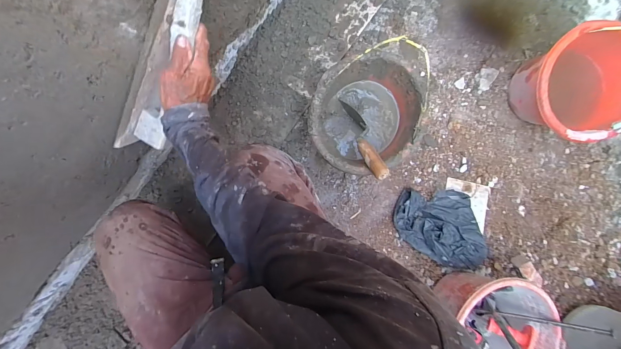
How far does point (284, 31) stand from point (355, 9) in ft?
0.76

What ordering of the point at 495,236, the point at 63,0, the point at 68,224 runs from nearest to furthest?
the point at 63,0, the point at 68,224, the point at 495,236

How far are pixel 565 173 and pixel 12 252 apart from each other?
1.43m

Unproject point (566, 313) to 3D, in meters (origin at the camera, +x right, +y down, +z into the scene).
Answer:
(0.866, 0.470, 1.012)

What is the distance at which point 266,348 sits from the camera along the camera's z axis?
0.24 m

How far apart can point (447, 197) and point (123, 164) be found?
2.763 feet

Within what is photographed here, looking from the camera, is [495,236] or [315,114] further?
[495,236]

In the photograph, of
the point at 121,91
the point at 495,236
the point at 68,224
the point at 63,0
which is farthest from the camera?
the point at 495,236

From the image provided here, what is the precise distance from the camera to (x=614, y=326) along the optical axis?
32.02 inches

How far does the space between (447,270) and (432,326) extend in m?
0.76

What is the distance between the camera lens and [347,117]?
0.81m

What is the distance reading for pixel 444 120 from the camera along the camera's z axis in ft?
3.01

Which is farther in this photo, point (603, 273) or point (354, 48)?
point (603, 273)

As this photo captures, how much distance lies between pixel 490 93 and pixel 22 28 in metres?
1.05

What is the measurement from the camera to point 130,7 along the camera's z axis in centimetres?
40.8

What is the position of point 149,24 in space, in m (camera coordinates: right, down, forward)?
(-0.242, -0.225, 0.449)

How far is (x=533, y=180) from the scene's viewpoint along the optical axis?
3.119ft

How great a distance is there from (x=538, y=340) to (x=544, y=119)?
0.58 m

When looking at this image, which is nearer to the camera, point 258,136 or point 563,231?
point 258,136

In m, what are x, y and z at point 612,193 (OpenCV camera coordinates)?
(1.042, 0.064, 1.031)

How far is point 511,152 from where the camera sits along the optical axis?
36.86 inches

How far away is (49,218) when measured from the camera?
54.5 centimetres

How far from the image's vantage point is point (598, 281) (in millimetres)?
1025
